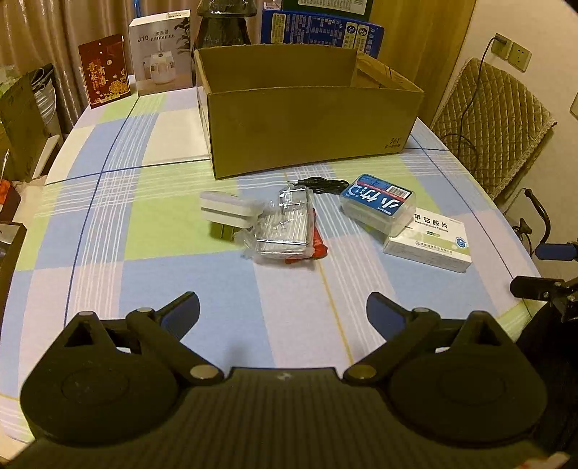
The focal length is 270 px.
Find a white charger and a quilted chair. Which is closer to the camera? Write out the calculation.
White charger: pixel (227, 211), depth ≈ 25.4 cm
Quilted chair: pixel (495, 119), depth ≈ 62.6 cm
Comparison: 25.4 < 62.6
Answer: white charger
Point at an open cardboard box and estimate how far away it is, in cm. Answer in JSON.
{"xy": [307, 119], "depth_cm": 33.1}
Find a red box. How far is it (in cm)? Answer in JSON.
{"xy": [105, 70], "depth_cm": 39.7}
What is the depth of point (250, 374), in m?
0.060
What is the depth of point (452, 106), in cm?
75.8
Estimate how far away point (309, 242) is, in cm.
26.2
